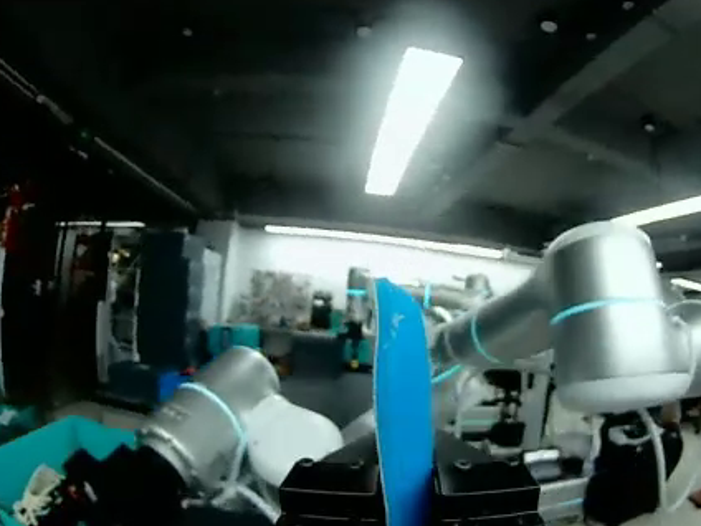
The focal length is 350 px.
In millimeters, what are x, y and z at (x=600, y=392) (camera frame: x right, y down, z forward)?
(205, 104, 220)

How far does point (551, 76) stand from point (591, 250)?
2588mm

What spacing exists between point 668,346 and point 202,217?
6166mm

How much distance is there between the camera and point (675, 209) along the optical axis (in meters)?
2.88

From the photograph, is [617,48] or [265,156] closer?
[617,48]

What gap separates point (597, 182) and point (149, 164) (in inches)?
241.31

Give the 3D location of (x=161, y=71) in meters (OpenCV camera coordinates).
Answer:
(-1.957, -1.934, 2.743)

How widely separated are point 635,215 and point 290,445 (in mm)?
5059

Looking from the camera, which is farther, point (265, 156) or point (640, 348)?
point (265, 156)

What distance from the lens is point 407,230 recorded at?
518.2 cm

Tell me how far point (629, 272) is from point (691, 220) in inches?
222.96

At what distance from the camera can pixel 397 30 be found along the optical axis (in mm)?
2196

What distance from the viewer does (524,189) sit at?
4.27 metres

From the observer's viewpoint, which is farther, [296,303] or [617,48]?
[296,303]

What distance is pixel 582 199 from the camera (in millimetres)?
4028

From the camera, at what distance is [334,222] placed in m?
5.21

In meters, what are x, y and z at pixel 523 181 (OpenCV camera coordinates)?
(2.195, -1.127, 4.083)

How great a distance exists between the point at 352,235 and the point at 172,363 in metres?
3.93

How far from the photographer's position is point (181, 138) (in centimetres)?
404.2

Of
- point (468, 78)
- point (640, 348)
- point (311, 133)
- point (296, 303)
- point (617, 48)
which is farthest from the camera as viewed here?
point (296, 303)

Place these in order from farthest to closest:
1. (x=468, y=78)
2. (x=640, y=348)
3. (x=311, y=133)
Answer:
1. (x=311, y=133)
2. (x=468, y=78)
3. (x=640, y=348)

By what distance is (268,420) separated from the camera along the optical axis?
12.18 inches

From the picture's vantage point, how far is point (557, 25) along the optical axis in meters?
1.68
